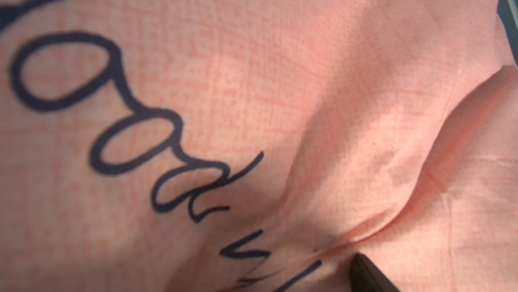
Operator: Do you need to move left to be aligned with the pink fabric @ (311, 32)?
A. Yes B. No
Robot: B.
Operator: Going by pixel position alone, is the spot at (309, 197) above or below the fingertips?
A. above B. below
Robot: A.
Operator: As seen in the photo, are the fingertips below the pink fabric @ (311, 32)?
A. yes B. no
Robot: A.
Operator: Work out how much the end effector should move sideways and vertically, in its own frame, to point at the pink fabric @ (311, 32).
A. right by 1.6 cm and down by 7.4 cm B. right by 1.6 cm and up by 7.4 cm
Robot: B.
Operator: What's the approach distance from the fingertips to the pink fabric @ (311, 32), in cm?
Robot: 2.3 cm
